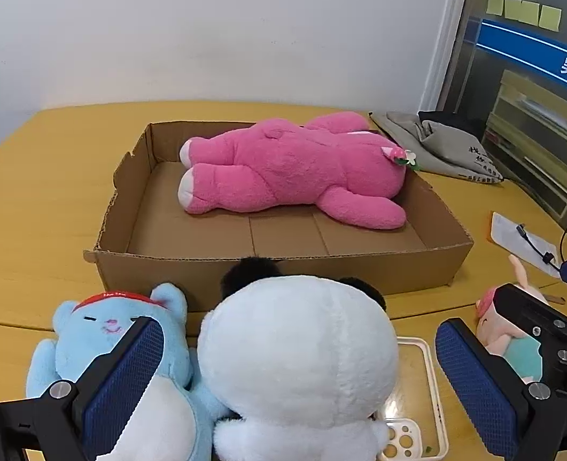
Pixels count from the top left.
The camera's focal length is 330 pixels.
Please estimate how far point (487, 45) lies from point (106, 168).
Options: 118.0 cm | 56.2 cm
118.0 cm
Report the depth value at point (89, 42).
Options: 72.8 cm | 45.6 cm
72.8 cm
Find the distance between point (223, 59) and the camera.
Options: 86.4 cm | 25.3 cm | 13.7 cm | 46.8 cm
86.4 cm
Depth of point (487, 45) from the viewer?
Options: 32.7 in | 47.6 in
32.7 in
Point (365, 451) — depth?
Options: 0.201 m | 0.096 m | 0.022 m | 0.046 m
0.201 m
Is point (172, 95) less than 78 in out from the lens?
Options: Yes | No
Yes
